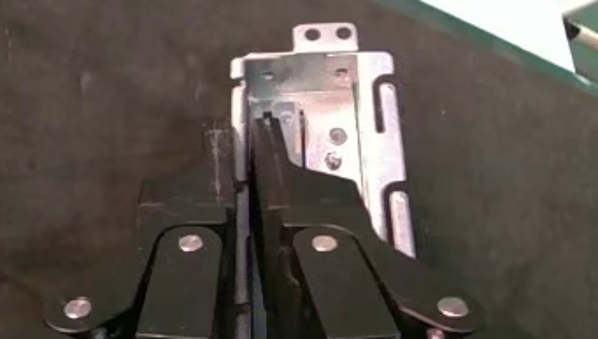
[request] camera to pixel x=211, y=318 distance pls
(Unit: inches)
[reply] 4.1
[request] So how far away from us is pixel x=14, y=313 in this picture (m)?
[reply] 0.130
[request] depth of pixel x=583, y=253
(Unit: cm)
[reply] 27.4
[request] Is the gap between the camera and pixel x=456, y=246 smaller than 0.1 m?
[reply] no
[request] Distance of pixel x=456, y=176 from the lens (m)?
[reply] 0.239
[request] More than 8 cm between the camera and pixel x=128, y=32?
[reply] yes
